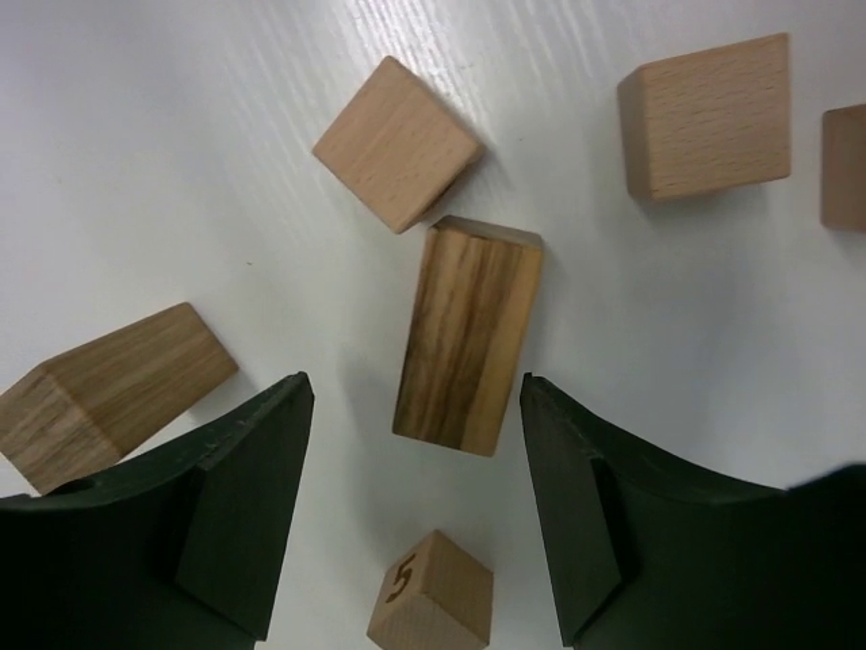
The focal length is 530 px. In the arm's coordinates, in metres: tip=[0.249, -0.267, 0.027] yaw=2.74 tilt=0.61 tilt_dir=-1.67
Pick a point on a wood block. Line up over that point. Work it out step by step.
Wood block: at (479, 267)
Where the gripper would land: (414, 391)
Offset right in the image ≈ 0.018 m
Offset up in the image ≈ 0.037 m
Image right, in the arm's axes = (cos(yaw), sin(yaw)) = (cos(2.74), sin(2.74)) = (-0.920, 0.391)
Image up, in the arm's axes = (-sin(yaw), cos(yaw)) = (-0.391, -0.920)
Move = offset right × image right + offset up × image up = 0.018 × (-0.920, 0.391) + 0.037 × (-0.391, -0.920) = (-0.031, -0.027) m
Goal = tip + move = (0.249, -0.267) + (-0.031, -0.027) = (0.218, -0.294) m
Length of the move = √((-0.031)² + (-0.027)²) = 0.041 m
Lined up before moving (within 0.02 m)? 0.041 ≥ 0.02, so no
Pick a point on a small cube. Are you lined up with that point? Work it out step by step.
Small cube: at (435, 605)
Where the gripper would land: (414, 391)
Offset right in the image ≈ 0.005 m
Offset up in the image ≈ -0.072 m
Image right, in the arm's axes = (cos(yaw), sin(yaw)) = (cos(2.74), sin(2.74)) = (-0.920, 0.391)
Image up, in the arm's axes = (-sin(yaw), cos(yaw)) = (-0.391, -0.920)
Move = offset right × image right + offset up × image up = 0.005 × (-0.920, 0.391) + (-0.072) × (-0.391, -0.920) = (0.024, 0.068) m
Goal = tip + move = (0.249, -0.267) + (0.024, 0.068) = (0.273, -0.199) m
Length of the move = √(0.024² + 0.068²) = 0.072 m
Lined up (within 0.02 m)? 0.072 ≥ 0.02, so no
